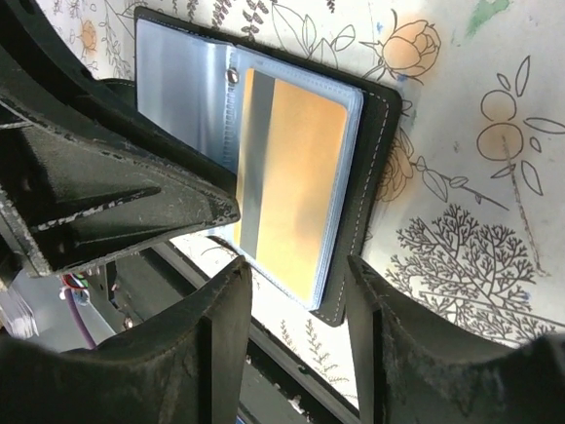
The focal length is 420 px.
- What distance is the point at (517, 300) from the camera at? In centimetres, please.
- Depth: 12.7cm.
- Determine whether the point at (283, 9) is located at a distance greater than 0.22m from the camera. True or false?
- False.
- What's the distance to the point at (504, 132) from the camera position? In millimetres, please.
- The point at (504, 132) sits about 116mm away.
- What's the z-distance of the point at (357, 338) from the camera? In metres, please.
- It's about 0.117m away.
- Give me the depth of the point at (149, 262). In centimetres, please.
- Somewhere near 30.4cm.
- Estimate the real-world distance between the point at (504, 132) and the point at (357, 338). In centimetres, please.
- Around 7.1cm, point to point.
